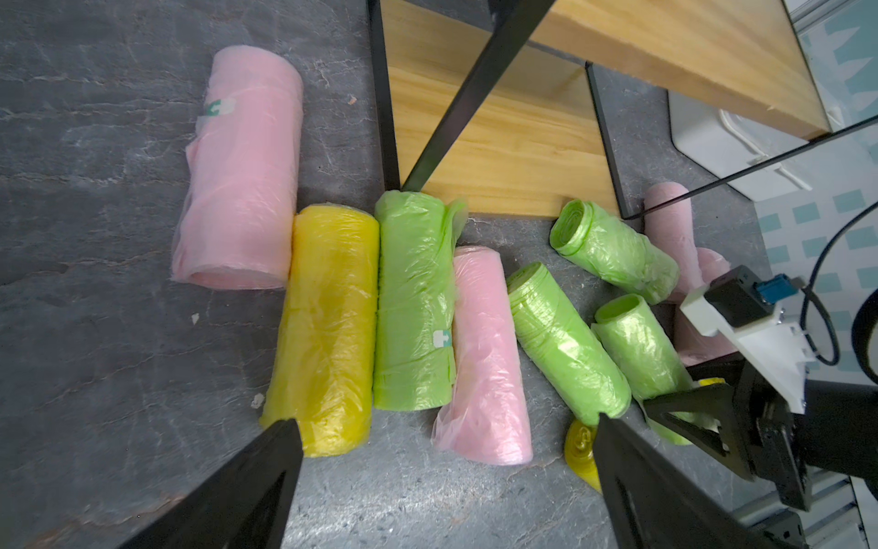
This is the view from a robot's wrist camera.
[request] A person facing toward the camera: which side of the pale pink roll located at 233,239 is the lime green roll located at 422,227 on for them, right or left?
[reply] left
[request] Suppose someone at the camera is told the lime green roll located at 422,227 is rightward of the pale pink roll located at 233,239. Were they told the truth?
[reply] yes
